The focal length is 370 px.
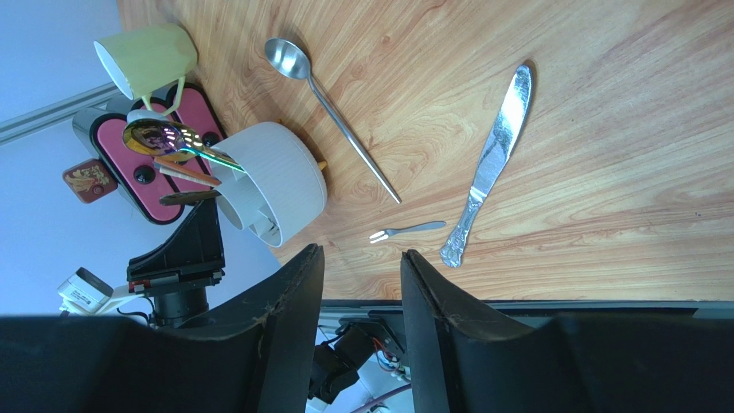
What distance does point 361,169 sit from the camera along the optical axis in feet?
1.379

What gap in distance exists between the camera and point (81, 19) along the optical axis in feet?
2.445

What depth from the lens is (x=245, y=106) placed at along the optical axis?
1.788 feet

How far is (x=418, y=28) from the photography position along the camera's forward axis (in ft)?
0.867

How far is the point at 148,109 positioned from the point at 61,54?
0.395m

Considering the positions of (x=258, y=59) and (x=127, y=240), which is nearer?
(x=258, y=59)

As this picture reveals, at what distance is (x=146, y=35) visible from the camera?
0.504m

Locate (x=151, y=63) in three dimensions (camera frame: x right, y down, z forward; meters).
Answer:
(-0.290, -0.195, 0.503)

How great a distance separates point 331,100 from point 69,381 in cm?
37.6

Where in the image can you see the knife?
[495,164]

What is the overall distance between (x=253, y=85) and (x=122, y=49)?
0.578 feet

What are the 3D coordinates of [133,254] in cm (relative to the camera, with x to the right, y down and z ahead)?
(-50.7, 11.0, 81.2)

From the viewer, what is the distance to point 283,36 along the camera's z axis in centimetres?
38.4

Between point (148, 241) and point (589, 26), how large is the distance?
88.9cm

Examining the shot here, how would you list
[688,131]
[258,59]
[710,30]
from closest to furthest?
[710,30] → [688,131] → [258,59]

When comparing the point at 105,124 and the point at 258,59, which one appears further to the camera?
the point at 105,124

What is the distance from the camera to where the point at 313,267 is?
12.0 centimetres

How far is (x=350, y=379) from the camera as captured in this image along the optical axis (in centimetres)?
63.7
